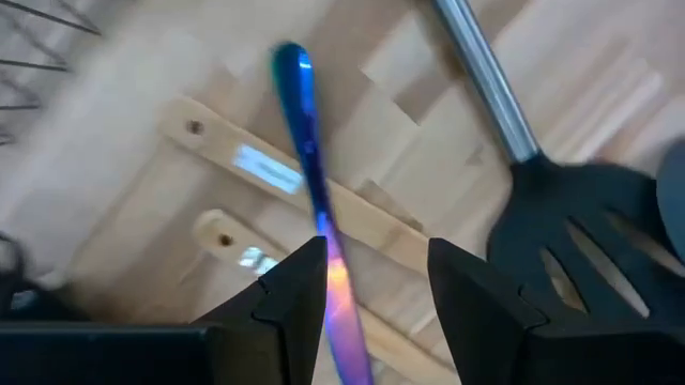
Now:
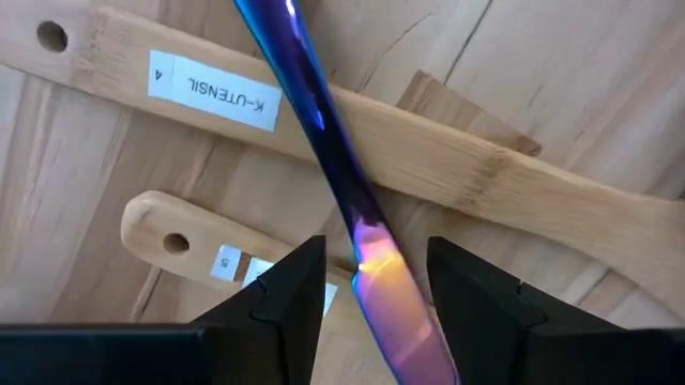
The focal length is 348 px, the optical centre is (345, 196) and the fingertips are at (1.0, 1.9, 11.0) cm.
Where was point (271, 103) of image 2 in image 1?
[295, 181]
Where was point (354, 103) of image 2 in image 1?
[335, 187]
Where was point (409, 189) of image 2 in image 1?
[356, 237]
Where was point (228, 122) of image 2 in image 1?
[271, 185]
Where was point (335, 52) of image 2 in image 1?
[332, 161]
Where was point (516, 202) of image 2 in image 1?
[408, 253]
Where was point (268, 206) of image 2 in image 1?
[280, 231]
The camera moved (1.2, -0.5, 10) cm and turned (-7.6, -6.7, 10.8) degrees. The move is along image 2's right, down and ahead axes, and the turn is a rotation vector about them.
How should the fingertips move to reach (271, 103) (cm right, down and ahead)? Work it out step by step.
In image 1: (295, 181)
Lens distortion: small
With the camera's turn undone = (295, 181) rotated by (7.6, 6.7, -10.8) degrees = (329, 141)
Disparity in x = 329 − 271 = 58 px
Pixels from centre = 329 − 345 = -16 px
Depth = (focal length × move right − pixels from centre × move ahead) ÷ disparity = (348 × 1.2 − (-16) × 10) ÷ 58 = (417.6 − (-160)) ÷ 58 = 577.6 ÷ 58 = 10.0 cm
Right of the camera = (x − centre x) × depth ÷ focal length = (271 − 345) × 10.0 ÷ 348 = -2.1 cm
Down from the camera = (y − centre y) × depth ÷ focal length = (103 − 196) × 10.0 ÷ 348 = -2.7 cm
Offset = (right, down, depth) − fingertips = (-2.1, -2.7, 10.0) − (1.0, 1.9, 11.0) = (-3.1, -4.6, -1.0) cm
If I closed now, would that point be between the fingertips? no
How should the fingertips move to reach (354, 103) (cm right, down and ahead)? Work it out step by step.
In image 1: (335, 187)
Lens distortion: small
With the camera's turn undone = (335, 187) rotated by (7.6, 6.7, -10.8) degrees = (370, 139)
Disparity in y = 139 − 103 = 36 px
Pixels from centre = 139 − 196 = -57 px
Depth = (focal length × move down − pixels from centre × move ahead) ÷ disparity = (348 × (-0.5) − (-57) × 10) ÷ 36 = (-174 − (-570)) ÷ 36 = 396 ÷ 36 = 11.0 cm
Right of the camera = (x − centre x) × depth ÷ focal length = (354 − 345) × 11.0 ÷ 348 = 0.3 cm
Down from the camera = (y − centre y) × depth ÷ focal length = (103 − 196) × 11.0 ÷ 348 = -2.9 cm
Offset = (right, down, depth) − fingertips = (0.3, -2.9, 11.0) − (1.0, 1.9, 11.0) = (-0.7, -4.8, 0.0) cm
If I closed now, would that point be between the fingertips? no
